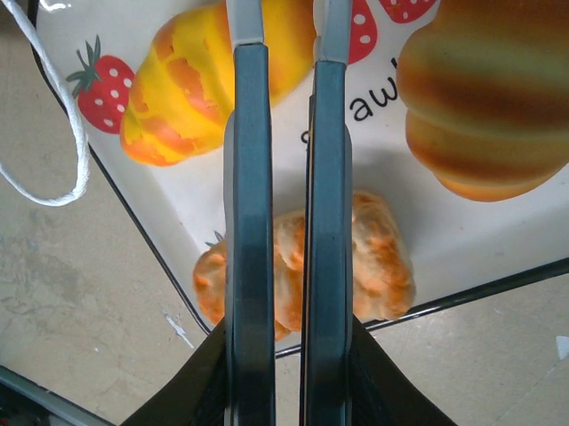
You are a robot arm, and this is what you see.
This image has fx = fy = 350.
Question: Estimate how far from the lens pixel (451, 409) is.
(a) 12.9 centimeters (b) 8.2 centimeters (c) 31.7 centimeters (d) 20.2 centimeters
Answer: d

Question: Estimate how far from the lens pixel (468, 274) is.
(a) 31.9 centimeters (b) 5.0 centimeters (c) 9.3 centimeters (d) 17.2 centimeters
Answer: d

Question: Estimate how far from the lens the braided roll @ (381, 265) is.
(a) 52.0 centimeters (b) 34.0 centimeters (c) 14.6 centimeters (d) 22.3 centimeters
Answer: c

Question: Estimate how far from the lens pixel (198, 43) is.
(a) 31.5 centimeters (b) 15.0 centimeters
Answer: b

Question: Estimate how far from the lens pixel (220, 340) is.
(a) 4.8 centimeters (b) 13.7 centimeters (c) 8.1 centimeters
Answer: c

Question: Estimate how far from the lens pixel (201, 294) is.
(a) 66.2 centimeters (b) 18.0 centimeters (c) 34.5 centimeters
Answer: b

